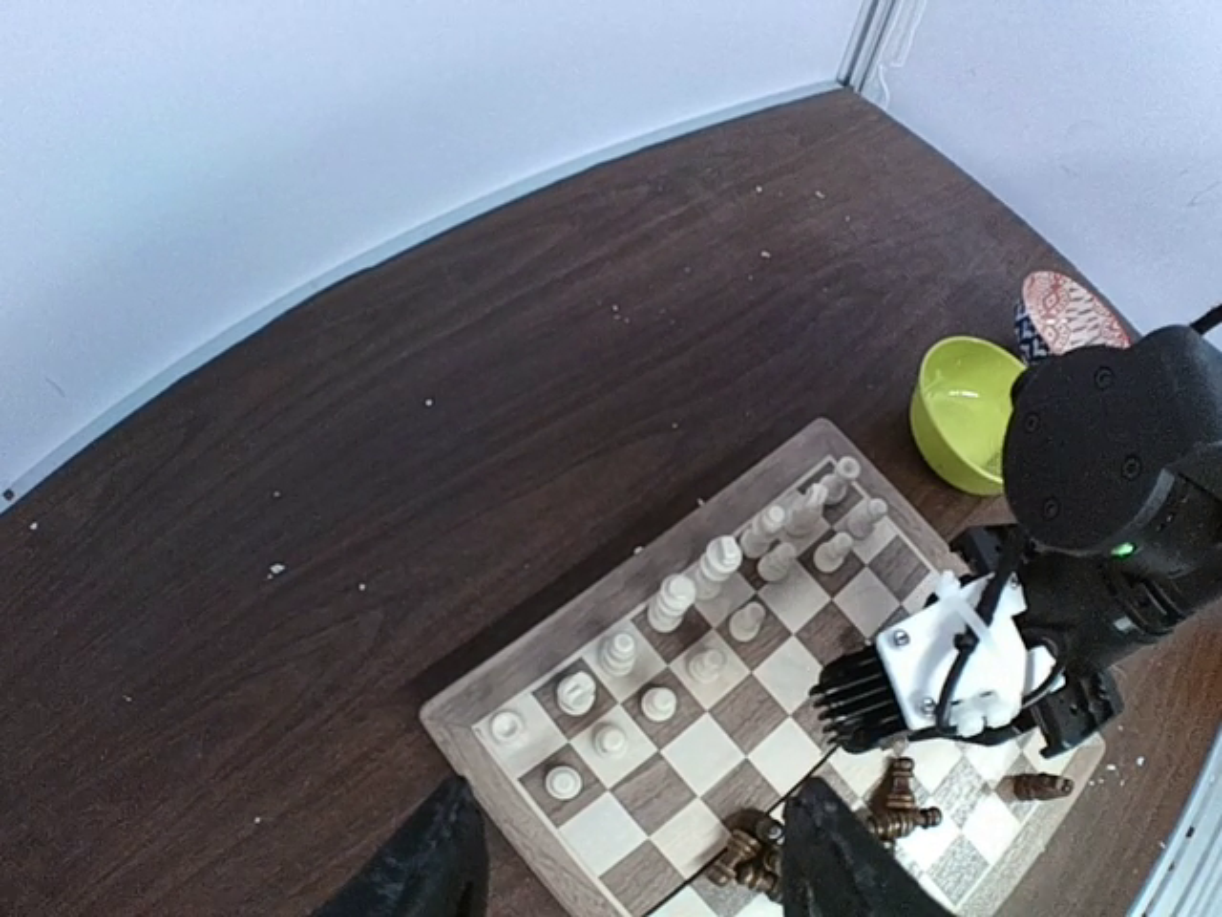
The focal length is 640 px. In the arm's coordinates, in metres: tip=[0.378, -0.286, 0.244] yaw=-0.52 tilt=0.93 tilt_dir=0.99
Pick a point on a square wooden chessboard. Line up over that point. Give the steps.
Square wooden chessboard: pixel (625, 849)
Spot straight below the gripper: (595, 805)
Error right in the picture ≈ 0.014 m
Error up in the picture ≈ -0.021 m
Picture right, in the arm's axes = (cos(yaw), sin(yaw)) = (cos(-0.52), sin(-0.52)) = (0.868, -0.497)
Picture up, in the arm's axes = (-sin(yaw), cos(yaw)) = (0.497, 0.868)
Move = error right × picture right + error up × picture up = 0.014 × (0.868, -0.497) + (-0.021) × (0.497, 0.868) = (0.002, -0.025) m
Goal = tip + move = (0.378, -0.286) + (0.002, -0.025) = (0.380, -0.311) m
Distance to move = √(0.002² + (-0.025)²) = 0.025 m
Lined up to begin with (within 0.02 m)? 0.025 ≥ 0.02, so no
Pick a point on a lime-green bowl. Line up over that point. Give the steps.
Lime-green bowl: pixel (961, 400)
Spot straight below the gripper: (595, 805)
Error right in the picture ≈ 0.254 m
Error up in the picture ≈ 0.253 m
Picture right, in the arm's axes = (cos(yaw), sin(yaw)) = (cos(-0.52), sin(-0.52)) = (0.868, -0.497)
Picture up, in the arm's axes = (-sin(yaw), cos(yaw)) = (0.497, 0.868)
Move = error right × picture right + error up × picture up = 0.254 × (0.868, -0.497) + 0.253 × (0.497, 0.868) = (0.346, 0.093) m
Goal = tip + move = (0.378, -0.286) + (0.346, 0.093) = (0.724, -0.193) m
Distance to move = √(0.346² + 0.093²) = 0.358 m
Lined up to begin with (within 0.02 m)? 0.358 ≥ 0.02, so no
